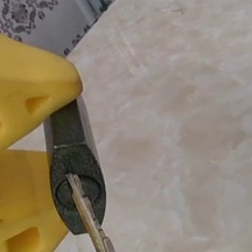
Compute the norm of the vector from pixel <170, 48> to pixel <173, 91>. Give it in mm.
About 84 mm

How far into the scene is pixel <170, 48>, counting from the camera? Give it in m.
About 0.572 m

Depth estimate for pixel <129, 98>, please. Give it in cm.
About 53.9 cm

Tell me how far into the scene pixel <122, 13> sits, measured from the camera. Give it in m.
About 0.696 m

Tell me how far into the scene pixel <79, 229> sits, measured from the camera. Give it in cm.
About 12.2 cm

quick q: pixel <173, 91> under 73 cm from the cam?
Yep

